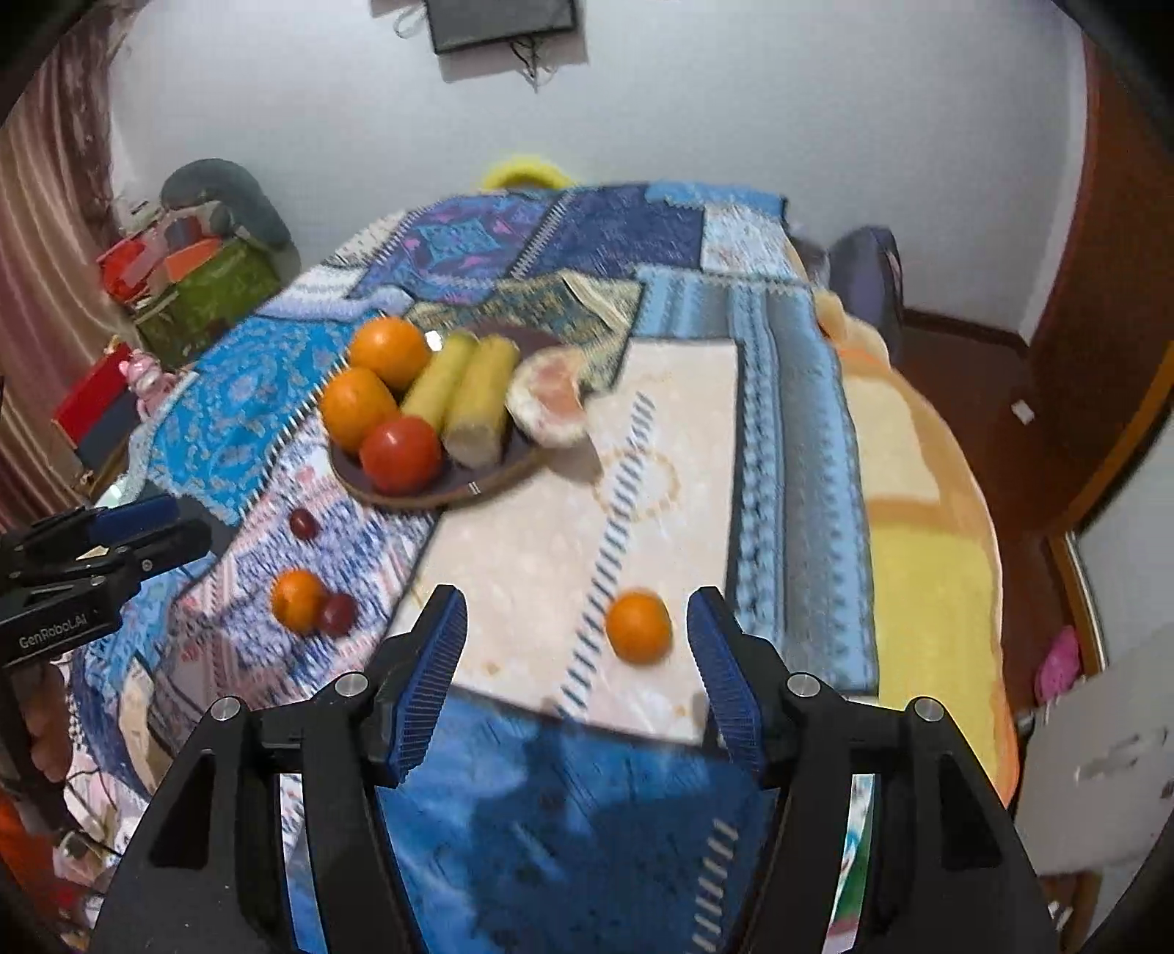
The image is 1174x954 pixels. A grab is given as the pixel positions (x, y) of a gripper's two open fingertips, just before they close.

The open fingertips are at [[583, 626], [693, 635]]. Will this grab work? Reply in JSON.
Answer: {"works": true}

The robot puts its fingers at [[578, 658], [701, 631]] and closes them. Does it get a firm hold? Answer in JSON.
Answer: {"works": true}

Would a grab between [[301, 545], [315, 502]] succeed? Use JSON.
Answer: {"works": true}

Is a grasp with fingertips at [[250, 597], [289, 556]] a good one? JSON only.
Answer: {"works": false, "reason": "misses"}

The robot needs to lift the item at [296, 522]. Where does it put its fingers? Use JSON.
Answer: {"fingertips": [[283, 542], [324, 503]]}

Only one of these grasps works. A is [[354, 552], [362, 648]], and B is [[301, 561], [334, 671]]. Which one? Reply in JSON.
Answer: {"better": "B", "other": "slips"}

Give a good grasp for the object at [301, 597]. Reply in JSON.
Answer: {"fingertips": [[312, 567], [318, 660]]}

